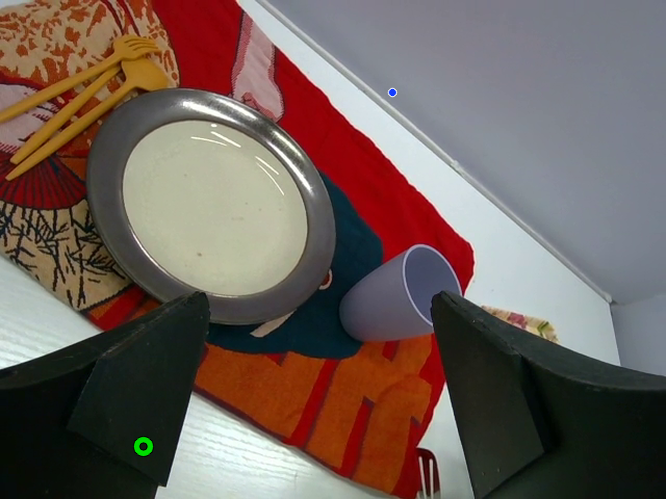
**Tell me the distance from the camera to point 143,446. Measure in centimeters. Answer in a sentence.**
In camera coordinates, point 143,446 has a depth of 9.9 cm.

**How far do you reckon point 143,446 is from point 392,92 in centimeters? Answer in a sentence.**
The distance separating point 143,446 and point 392,92 is roughly 62.6 cm.

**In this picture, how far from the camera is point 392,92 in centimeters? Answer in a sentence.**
The camera depth at point 392,92 is 63.1 cm.

